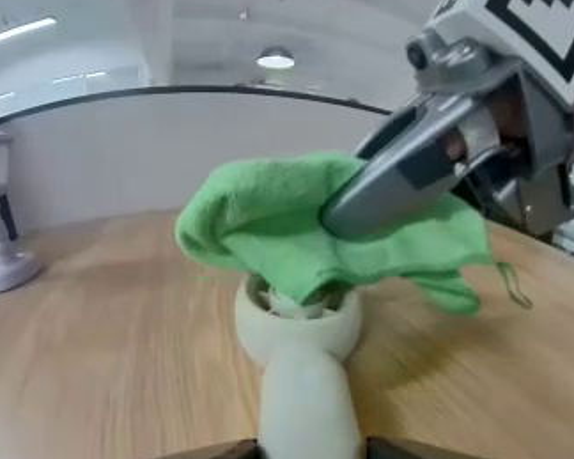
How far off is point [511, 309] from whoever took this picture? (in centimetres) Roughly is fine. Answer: Looks like 21 centimetres.
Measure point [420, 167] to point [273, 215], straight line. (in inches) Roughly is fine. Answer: Roughly 3 inches.
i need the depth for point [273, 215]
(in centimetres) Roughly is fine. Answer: It's 14 centimetres away.
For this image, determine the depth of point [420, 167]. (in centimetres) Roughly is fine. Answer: Point [420, 167] sits about 13 centimetres away.
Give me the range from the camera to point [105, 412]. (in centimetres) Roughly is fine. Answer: Close to 11 centimetres.
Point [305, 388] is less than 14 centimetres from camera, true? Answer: yes
